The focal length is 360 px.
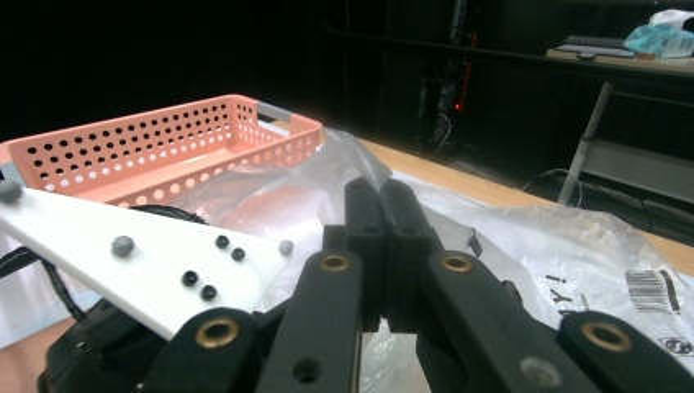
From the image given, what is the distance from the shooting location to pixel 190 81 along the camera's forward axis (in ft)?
3.940

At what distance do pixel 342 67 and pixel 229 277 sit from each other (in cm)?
146.0

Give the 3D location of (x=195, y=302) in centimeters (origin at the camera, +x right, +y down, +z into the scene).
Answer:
(-4.8, 3.3, 11.2)

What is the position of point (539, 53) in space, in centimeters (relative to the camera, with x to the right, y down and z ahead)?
(90.2, -66.9, 165.2)

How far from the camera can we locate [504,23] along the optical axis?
5.659 feet

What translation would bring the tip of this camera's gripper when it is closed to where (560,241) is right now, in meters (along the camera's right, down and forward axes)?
(0.164, 0.030, 0.173)

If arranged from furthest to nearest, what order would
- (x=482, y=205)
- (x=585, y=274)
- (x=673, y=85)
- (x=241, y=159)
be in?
1. (x=673, y=85)
2. (x=482, y=205)
3. (x=241, y=159)
4. (x=585, y=274)

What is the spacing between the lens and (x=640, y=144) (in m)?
1.313

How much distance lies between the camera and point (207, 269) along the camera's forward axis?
0.122 m

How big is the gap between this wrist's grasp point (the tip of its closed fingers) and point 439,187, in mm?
385

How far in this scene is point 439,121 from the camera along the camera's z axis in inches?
72.96

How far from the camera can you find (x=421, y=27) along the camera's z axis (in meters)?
1.622

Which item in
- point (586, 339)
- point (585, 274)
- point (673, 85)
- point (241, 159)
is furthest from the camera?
point (673, 85)

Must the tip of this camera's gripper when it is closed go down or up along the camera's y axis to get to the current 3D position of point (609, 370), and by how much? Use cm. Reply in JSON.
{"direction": "down", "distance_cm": 1.8}

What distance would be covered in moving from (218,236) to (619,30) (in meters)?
1.829

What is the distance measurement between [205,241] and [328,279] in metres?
0.078

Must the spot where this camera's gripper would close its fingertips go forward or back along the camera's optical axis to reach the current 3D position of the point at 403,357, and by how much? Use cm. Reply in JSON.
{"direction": "forward", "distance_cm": 13.4}

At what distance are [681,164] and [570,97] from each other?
0.448 metres

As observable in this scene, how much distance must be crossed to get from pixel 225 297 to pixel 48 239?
53 millimetres

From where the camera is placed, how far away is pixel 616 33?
1411 mm

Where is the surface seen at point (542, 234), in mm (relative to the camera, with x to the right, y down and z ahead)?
(162, 32, 293)

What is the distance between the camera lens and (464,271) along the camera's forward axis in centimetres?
6.9

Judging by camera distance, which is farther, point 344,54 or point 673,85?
point 344,54

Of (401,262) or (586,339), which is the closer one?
(586,339)

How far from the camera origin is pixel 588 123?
1.429 metres

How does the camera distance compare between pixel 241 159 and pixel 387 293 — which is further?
pixel 241 159

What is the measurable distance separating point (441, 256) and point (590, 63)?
3.421 feet
